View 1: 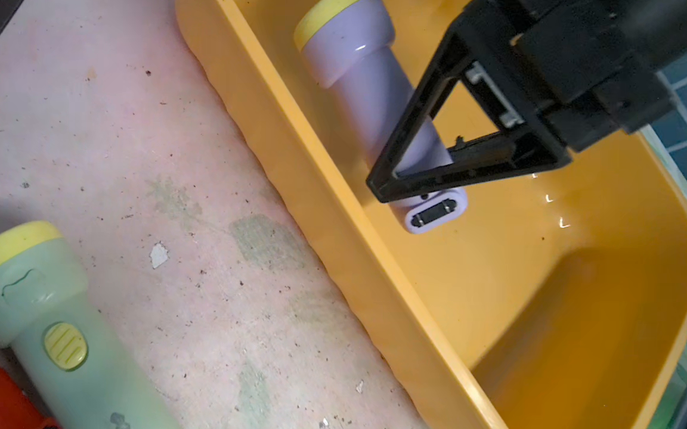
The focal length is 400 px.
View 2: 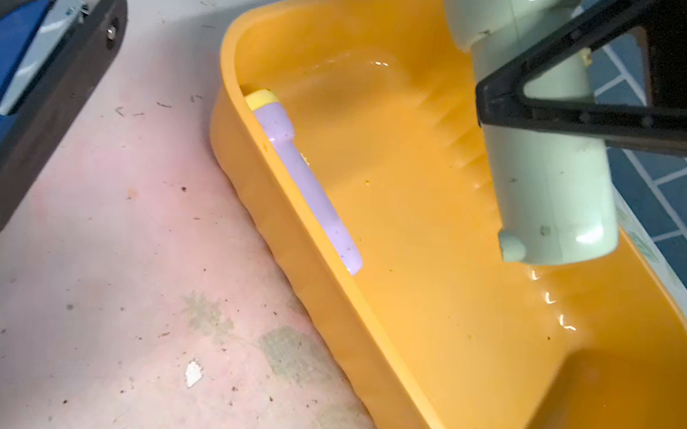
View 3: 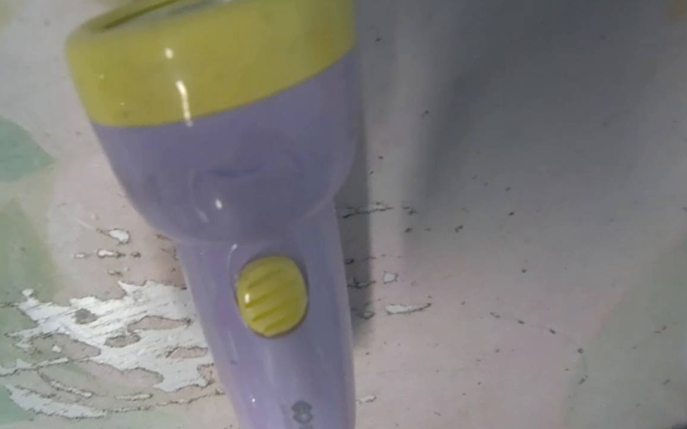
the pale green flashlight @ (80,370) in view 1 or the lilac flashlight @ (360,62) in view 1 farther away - the lilac flashlight
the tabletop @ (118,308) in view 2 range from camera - 20 centimetres
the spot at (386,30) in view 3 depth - 10 centimetres
